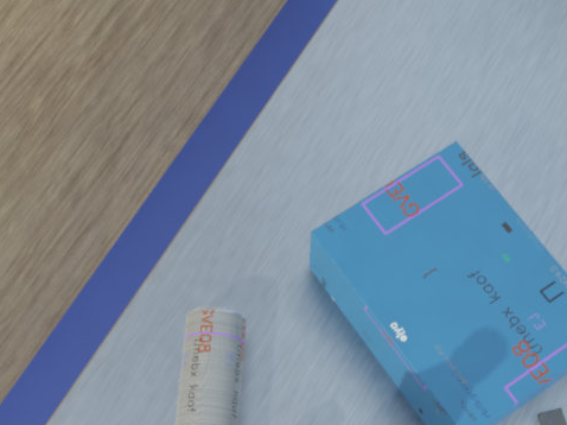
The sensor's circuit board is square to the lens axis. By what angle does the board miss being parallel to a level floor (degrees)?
25°
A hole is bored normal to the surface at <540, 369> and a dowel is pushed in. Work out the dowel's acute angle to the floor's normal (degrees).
0°
